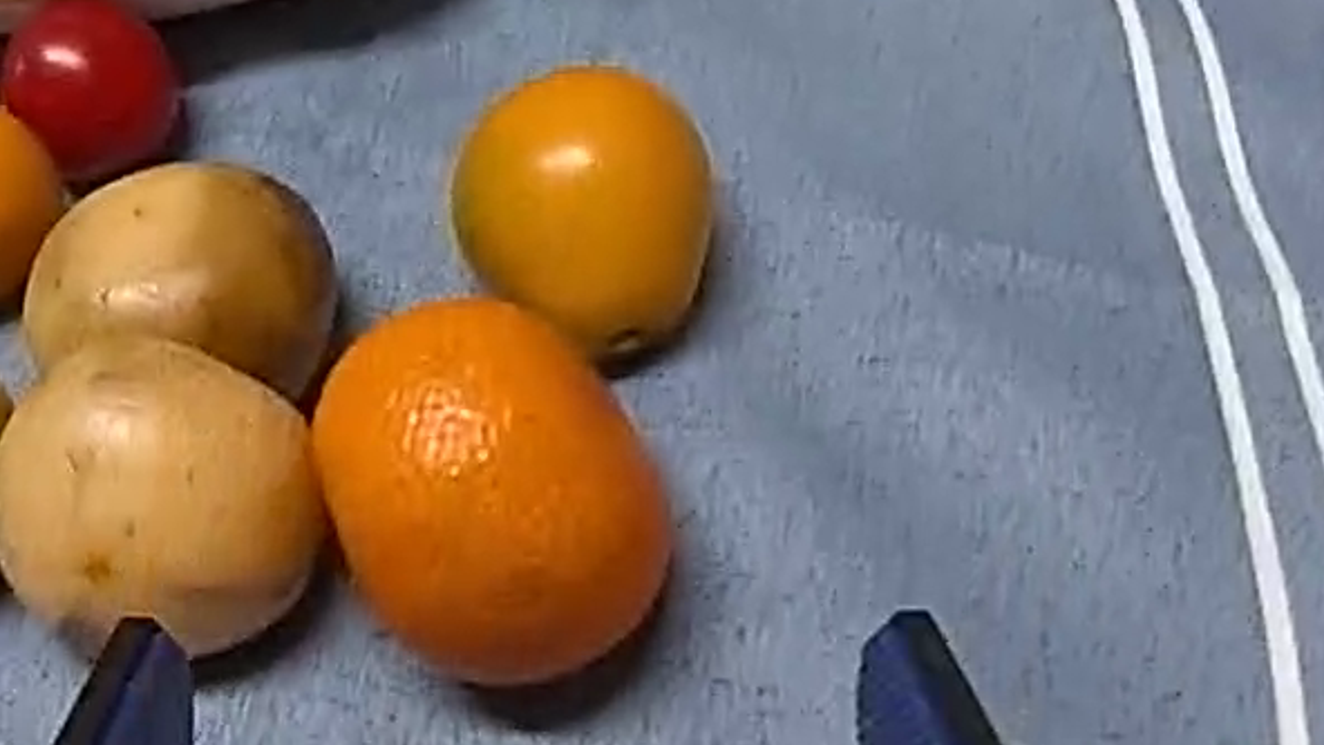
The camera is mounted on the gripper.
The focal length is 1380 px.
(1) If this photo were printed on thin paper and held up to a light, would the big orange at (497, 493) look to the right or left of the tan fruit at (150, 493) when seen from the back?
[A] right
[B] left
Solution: B
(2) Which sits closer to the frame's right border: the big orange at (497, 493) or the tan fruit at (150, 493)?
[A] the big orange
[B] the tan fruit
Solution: A
